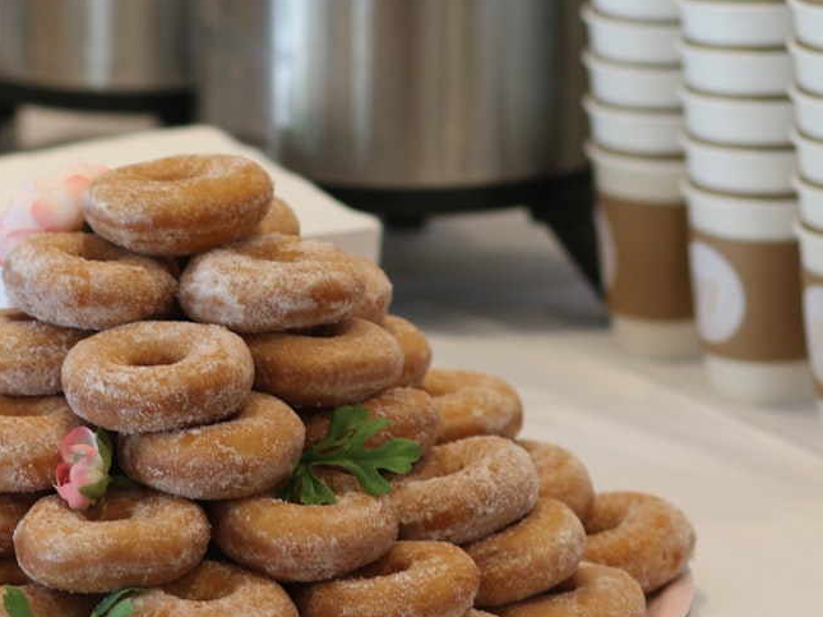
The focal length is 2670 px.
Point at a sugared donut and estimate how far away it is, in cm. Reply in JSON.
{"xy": [158, 376], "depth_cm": 102.0}
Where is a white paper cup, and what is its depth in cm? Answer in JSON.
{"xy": [749, 295], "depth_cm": 145.0}
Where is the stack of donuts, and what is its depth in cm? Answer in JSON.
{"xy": [204, 487], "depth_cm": 102.6}
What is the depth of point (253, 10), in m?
1.627
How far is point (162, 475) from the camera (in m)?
1.028
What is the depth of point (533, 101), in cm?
162.5
